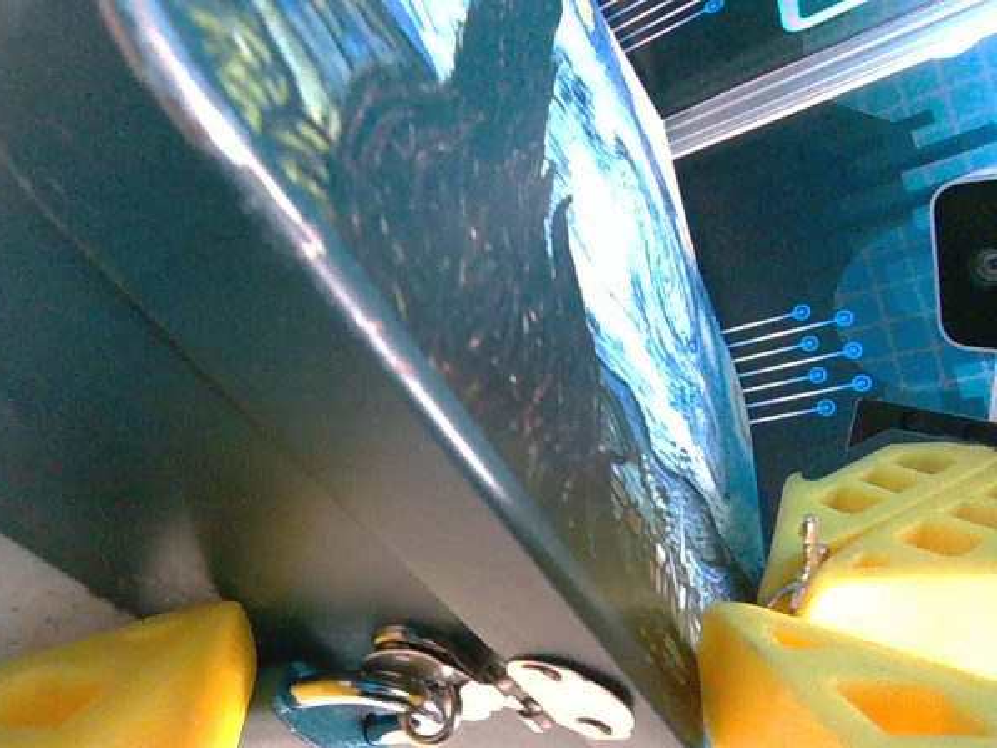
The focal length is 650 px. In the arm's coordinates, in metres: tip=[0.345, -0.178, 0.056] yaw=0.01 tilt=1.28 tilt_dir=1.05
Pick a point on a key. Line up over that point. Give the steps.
Key: at (570, 697)
Going straight down, the gripper lands at: (471, 638)
Error right in the picture: about -0.004 m
Error up in the picture: about -0.009 m
Picture right, in the arm's axes = (cos(yaw), sin(yaw)) = (cos(0.01), sin(0.01)) = (1.000, 0.010)
Picture up, in the arm's axes = (-sin(yaw), cos(yaw)) = (-0.010, 1.000)
Move = error right * picture right + error up * picture up = -0.004 * (1.000, 0.010) + (-0.009) * (-0.010, 1.000) = (-0.004, -0.009) m
New position = tip + move = (0.345, -0.178) + (-0.004, -0.009) = (0.341, -0.187) m
Distance to move = sqrt((-0.004)^2 + (-0.009)^2) = 0.010 m
Lined up already (within 0.02 m)? 0.010 < 0.02, so yes
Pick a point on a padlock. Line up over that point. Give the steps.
Padlock: at (338, 702)
Going straight down, the gripper lands at: (471, 638)
Error right in the picture: about -0.005 m
Error up in the picture: about -0.009 m
Picture right, in the arm's axes = (cos(yaw), sin(yaw)) = (cos(0.01), sin(0.01)) = (1.000, 0.010)
Picture up, in the arm's axes = (-sin(yaw), cos(yaw)) = (-0.010, 1.000)
Move = error right * picture right + error up * picture up = -0.005 * (1.000, 0.010) + (-0.009) * (-0.010, 1.000) = (-0.005, -0.009) m
New position = tip + move = (0.345, -0.178) + (-0.005, -0.009) = (0.340, -0.187) m
Distance to move = sqrt((-0.005)^2 + (-0.009)^2) = 0.010 m
Lined up already (within 0.02 m)? 0.010 < 0.02, so yes
